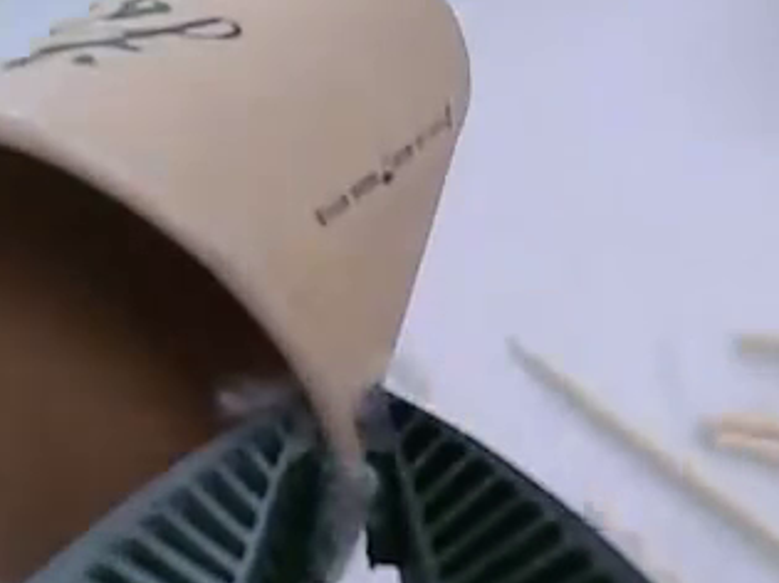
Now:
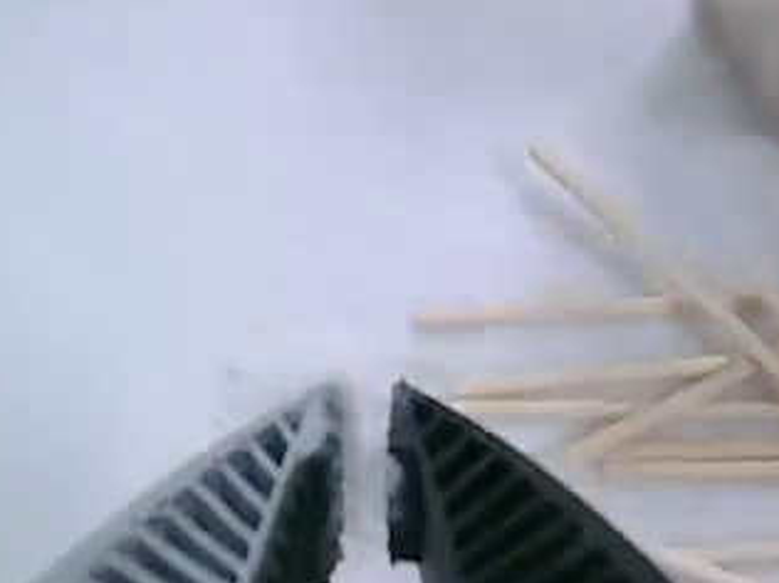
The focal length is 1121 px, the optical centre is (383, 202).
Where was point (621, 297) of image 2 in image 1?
out of view
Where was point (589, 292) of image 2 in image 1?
out of view
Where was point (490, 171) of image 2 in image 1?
out of view
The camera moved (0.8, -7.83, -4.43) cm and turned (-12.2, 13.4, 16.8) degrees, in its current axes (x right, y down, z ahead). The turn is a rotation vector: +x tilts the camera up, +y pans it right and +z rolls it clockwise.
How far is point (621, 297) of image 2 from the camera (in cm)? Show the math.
Same point in image 1: out of view, so can't triangulate
Estimated depth ≈ 31.4 cm
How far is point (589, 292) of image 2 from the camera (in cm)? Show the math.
Same point in image 1: out of view, so can't triangulate
Estimated depth ≈ 31.6 cm
